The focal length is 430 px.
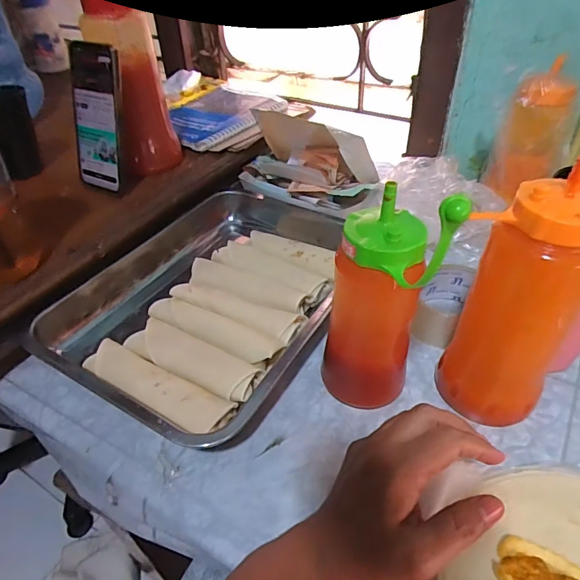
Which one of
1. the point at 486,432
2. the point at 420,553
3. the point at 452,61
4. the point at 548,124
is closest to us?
the point at 420,553

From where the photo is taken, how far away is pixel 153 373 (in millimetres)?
399

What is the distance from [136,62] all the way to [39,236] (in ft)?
0.772

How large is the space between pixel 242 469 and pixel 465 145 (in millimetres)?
579

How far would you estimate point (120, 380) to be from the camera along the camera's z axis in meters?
0.389

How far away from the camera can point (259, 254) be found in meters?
0.523

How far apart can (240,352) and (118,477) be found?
0.483 ft

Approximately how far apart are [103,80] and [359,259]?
1.232 feet

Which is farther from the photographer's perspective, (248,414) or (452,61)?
(452,61)

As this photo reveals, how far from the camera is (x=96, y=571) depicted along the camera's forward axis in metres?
0.908

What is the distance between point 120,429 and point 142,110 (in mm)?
378

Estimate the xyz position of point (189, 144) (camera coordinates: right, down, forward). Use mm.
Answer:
(-143, -208, 616)

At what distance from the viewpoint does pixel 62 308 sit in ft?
1.581

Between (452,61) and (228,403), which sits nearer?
(228,403)

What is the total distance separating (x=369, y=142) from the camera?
826mm

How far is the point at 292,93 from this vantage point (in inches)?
33.42

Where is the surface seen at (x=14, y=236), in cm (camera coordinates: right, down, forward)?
(-27.0, -5.2, 42.3)

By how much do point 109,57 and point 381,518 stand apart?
506 millimetres

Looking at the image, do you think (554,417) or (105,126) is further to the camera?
(105,126)

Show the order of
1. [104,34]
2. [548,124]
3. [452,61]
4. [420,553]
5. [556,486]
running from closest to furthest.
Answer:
1. [420,553]
2. [556,486]
3. [104,34]
4. [548,124]
5. [452,61]

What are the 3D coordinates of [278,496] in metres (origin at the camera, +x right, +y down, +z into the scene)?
(-0.009, 0.161, 0.336)

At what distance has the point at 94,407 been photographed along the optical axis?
15.99 inches

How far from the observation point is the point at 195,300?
0.464m
